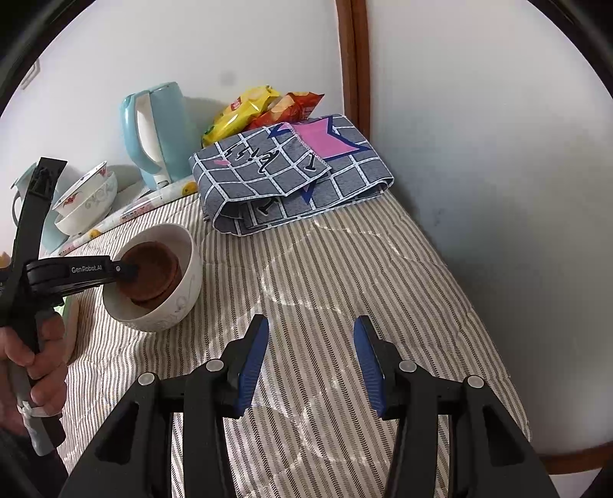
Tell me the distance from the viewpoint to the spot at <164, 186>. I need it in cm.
About 34.3 cm.

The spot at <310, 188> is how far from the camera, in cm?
About 30.9 cm.

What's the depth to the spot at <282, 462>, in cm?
About 13.2 cm.

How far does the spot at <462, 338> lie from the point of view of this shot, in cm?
About 18.3 cm.

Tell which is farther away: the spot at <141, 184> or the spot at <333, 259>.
The spot at <141, 184>.

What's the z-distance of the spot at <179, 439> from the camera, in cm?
About 13.9 cm.

